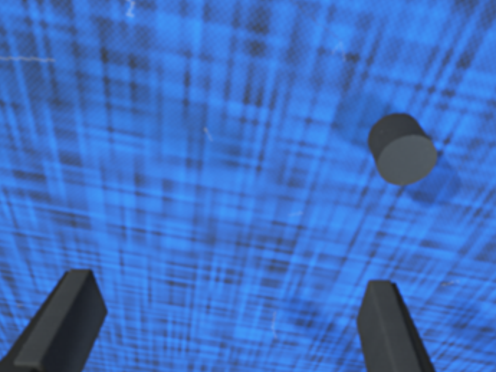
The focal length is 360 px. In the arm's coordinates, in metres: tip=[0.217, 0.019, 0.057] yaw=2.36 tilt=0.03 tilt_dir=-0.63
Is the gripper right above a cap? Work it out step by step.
Cap: at (401, 150)
Where the gripper would land: (247, 187)
Error right in the picture ≈ 0.052 m
Error up in the picture ≈ 0.031 m
Picture right, in the arm's axes = (cos(yaw), sin(yaw)) = (cos(2.36), sin(2.36)) = (-0.710, 0.704)
Picture up, in the arm's axes = (-sin(yaw), cos(yaw)) = (-0.704, -0.710)
Move = error right * picture right + error up * picture up = 0.052 * (-0.710, 0.704) + 0.031 * (-0.704, -0.710) = (-0.059, 0.015) m
Goal = tip + move = (0.217, 0.019) + (-0.059, 0.015) = (0.158, 0.034) m
Length of the move = sqrt((-0.059)^2 + 0.015^2) = 0.061 m
Lined up (within 0.02 m)? 0.061 >= 0.02, so no
